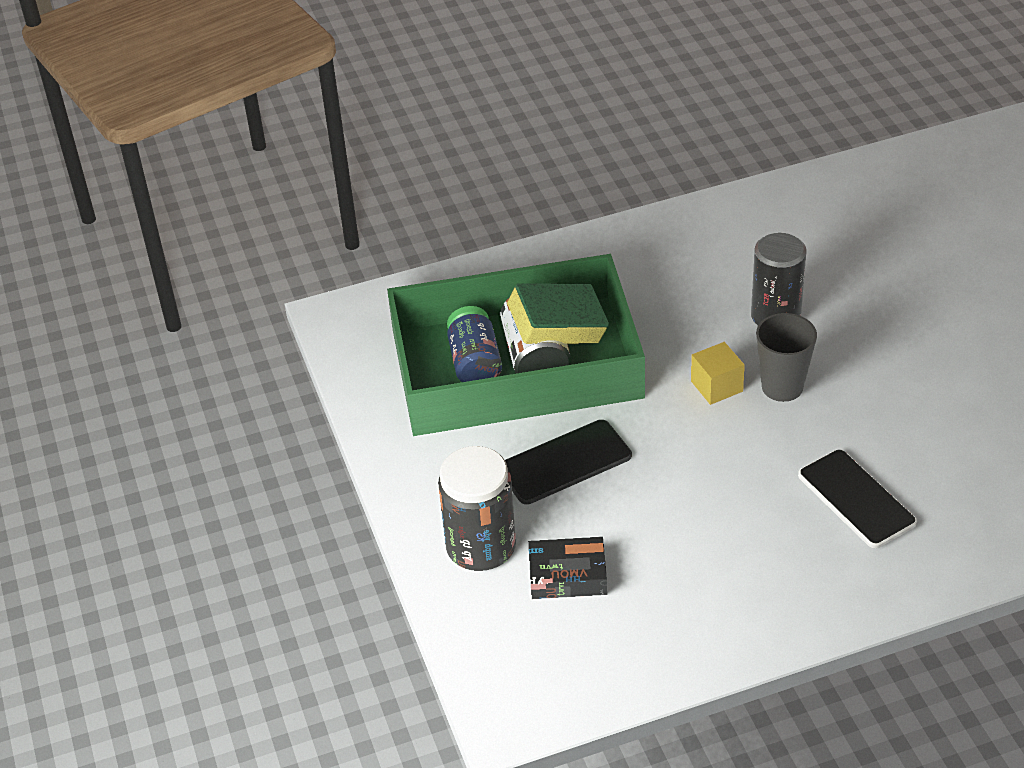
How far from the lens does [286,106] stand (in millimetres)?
3817

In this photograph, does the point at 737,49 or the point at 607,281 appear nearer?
the point at 607,281

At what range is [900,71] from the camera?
12.453ft

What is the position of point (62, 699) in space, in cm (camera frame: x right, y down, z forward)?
(-68.5, 48.1, 278.4)

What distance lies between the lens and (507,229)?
3504mm

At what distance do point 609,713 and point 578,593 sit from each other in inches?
6.49

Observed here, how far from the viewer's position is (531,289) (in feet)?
7.597

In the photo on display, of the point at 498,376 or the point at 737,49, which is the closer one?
the point at 498,376

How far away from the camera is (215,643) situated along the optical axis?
284.4 centimetres

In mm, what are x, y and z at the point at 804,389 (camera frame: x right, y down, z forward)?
(373, 7, 2330)

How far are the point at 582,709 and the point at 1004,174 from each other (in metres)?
1.091

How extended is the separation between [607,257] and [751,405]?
28.1 centimetres

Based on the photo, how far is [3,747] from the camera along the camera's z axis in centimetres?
272.8

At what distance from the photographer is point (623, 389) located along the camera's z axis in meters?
2.315

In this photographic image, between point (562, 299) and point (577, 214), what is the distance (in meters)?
1.223

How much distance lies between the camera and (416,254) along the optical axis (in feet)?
11.373

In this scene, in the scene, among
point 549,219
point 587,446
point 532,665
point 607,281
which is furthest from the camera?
point 549,219

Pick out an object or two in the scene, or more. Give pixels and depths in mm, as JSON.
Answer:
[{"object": "phone", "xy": [566, 461], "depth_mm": 2253}, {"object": "can", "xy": [777, 276], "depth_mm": 2333}]
